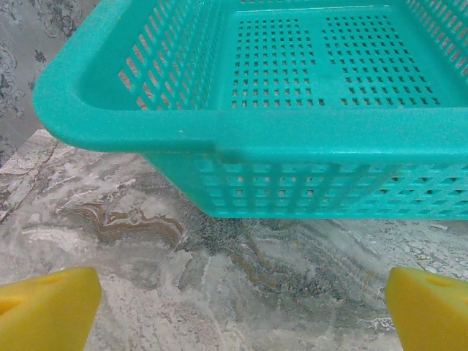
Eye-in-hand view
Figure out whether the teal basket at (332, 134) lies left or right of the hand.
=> Right
